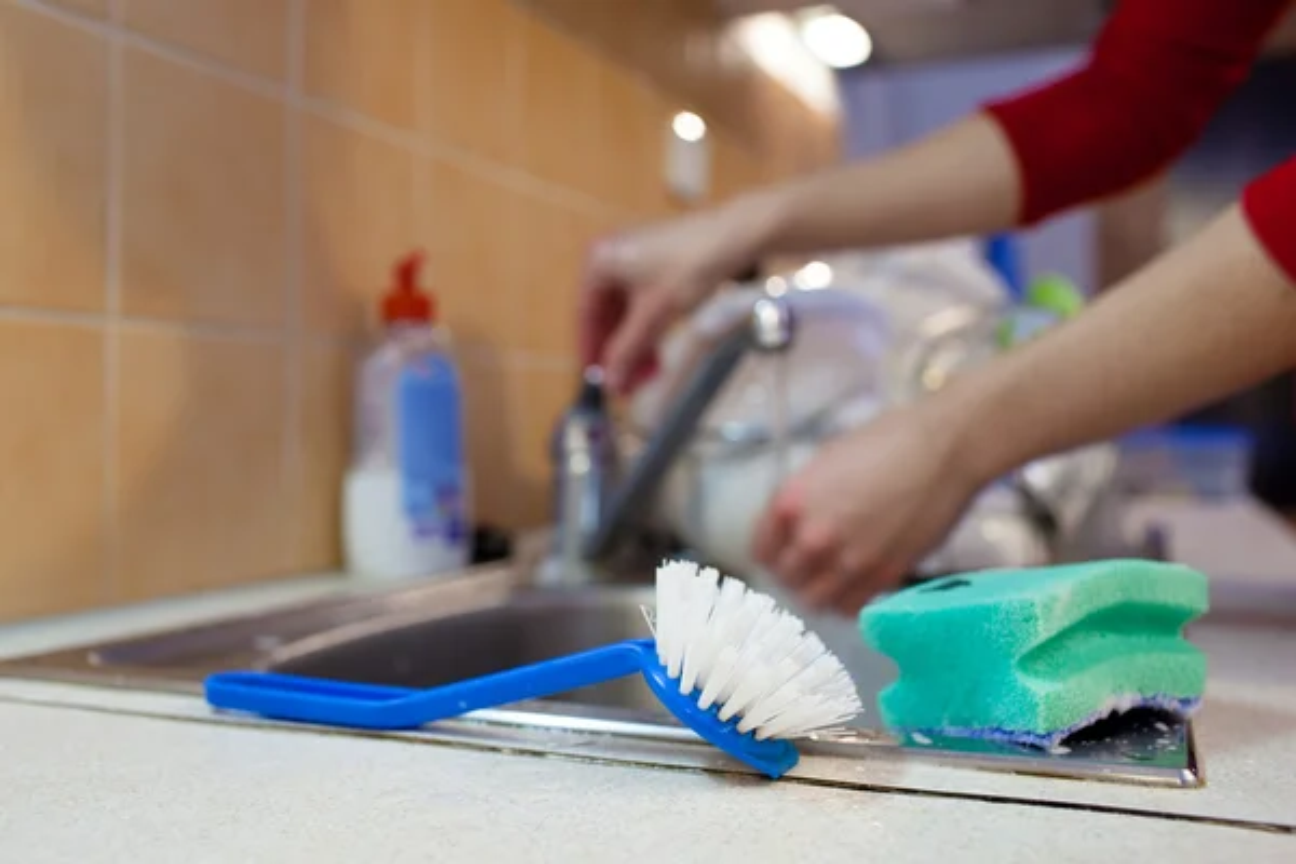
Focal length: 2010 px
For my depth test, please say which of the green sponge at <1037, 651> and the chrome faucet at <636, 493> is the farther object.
The chrome faucet
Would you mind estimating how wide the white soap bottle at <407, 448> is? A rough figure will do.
7 centimetres
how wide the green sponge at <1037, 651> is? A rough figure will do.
7 centimetres
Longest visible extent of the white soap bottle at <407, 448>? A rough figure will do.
20 centimetres
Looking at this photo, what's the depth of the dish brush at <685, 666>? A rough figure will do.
73 centimetres
